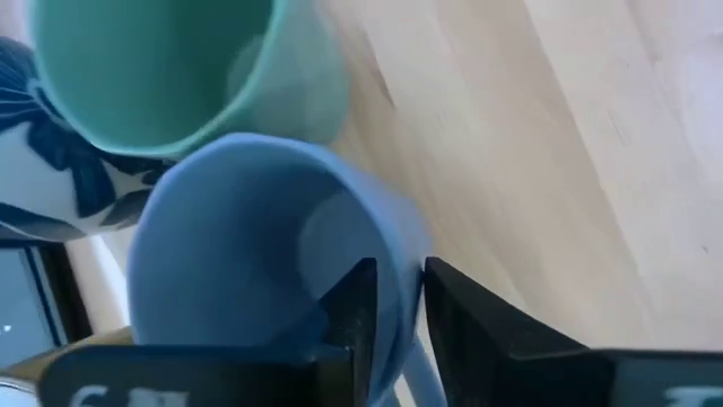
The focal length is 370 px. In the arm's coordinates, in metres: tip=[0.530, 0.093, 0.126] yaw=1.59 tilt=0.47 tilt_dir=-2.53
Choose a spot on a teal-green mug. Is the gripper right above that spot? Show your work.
Teal-green mug: pixel (170, 72)
Spot straight below the gripper: (435, 245)
Offset right in the picture ≈ -0.102 m
Offset up in the picture ≈ 0.078 m
Picture right, in the arm's axes = (cos(yaw), sin(yaw)) = (cos(1.59), sin(1.59)) = (-0.019, 1.000)
Picture up, in the arm's axes = (-sin(yaw), cos(yaw)) = (-1.000, -0.019)
Move = offset right × picture right + offset up × picture up = -0.102 × (-0.019, 1.000) + 0.078 × (-1.000, -0.019) = (-0.076, -0.103) m
New position = tip + move = (0.530, 0.093) + (-0.076, -0.103) = (0.454, -0.010) m
Length of the move = √((-0.076)² + (-0.103)²) = 0.128 m
Lined up (within 0.02 m)? 0.128 ≥ 0.02, so no
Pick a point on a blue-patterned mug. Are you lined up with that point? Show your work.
Blue-patterned mug: pixel (73, 188)
Spot straight below the gripper: (435, 245)
Offset right in the picture ≈ -0.121 m
Offset up in the picture ≈ 0.027 m
Picture right, in the arm's axes = (cos(yaw), sin(yaw)) = (cos(1.59), sin(1.59)) = (-0.019, 1.000)
Picture up, in the arm's axes = (-sin(yaw), cos(yaw)) = (-1.000, -0.019)
Move = offset right × picture right + offset up × picture up = -0.121 × (-0.019, 1.000) + 0.027 × (-1.000, -0.019) = (-0.025, -0.122) m
New position = tip + move = (0.530, 0.093) + (-0.025, -0.122) = (0.505, -0.029) m
Length of the move = √((-0.025)² + (-0.122)²) = 0.125 m
Lined up (within 0.02 m)? 0.125 ≥ 0.02, so no
